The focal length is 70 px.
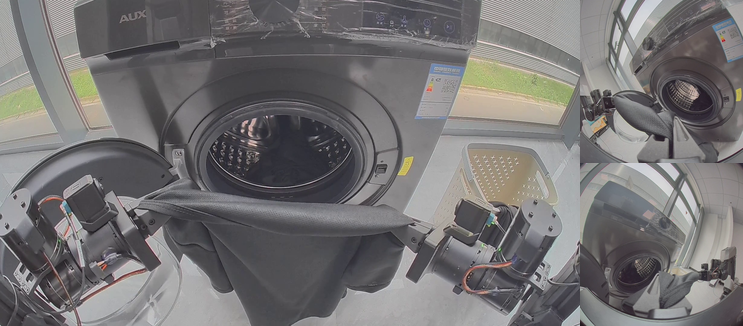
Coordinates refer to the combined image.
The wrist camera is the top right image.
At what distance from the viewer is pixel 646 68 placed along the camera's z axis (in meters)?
0.35

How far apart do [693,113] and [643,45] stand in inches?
19.57

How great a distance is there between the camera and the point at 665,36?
0.641 feet

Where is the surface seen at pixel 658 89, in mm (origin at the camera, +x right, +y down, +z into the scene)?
(-19, 48, 385)

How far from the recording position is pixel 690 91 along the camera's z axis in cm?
57.2

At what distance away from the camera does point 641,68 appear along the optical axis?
37.7 cm

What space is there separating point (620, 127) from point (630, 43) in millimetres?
1552

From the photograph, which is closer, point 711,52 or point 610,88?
point 711,52

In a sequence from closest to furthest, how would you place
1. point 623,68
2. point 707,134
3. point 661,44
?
point 661,44, point 707,134, point 623,68

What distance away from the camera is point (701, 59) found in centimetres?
17.1

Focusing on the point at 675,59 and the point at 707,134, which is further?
the point at 707,134

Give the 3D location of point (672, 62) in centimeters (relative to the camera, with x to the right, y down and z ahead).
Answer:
(4.3, -7.4, 24.2)

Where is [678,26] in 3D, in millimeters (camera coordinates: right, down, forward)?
(47, -164, 154)

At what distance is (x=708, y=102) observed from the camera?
1.221 ft

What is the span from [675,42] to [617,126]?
2.058 feet

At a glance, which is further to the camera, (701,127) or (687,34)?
(701,127)

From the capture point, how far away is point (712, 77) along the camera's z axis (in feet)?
0.58

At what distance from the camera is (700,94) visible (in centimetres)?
46.4

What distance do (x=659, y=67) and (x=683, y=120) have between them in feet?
1.22

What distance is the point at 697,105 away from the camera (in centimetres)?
40.9

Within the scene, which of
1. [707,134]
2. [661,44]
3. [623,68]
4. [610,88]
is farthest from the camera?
[610,88]

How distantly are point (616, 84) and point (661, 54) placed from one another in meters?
3.96

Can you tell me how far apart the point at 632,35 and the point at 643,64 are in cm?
146.8
